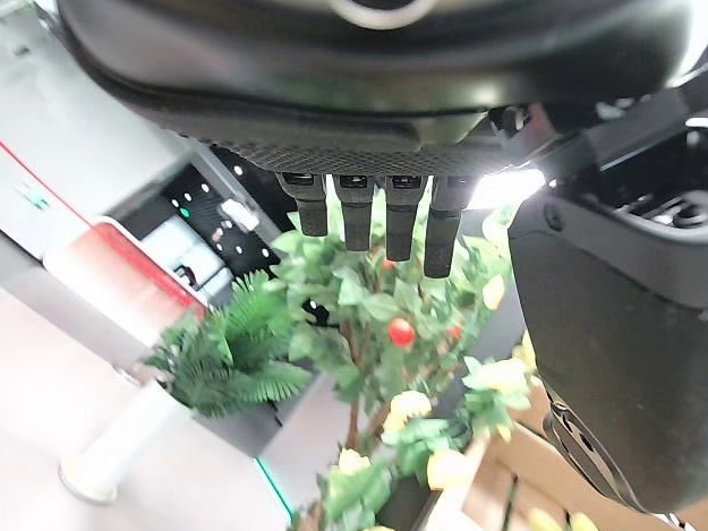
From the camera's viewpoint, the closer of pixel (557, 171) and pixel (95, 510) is pixel (557, 171).
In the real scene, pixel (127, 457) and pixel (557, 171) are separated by 66.0 inches, point to point.
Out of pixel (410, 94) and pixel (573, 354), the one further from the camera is pixel (573, 354).
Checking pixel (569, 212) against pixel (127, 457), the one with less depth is pixel (569, 212).
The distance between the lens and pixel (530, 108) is 2.0 inches.
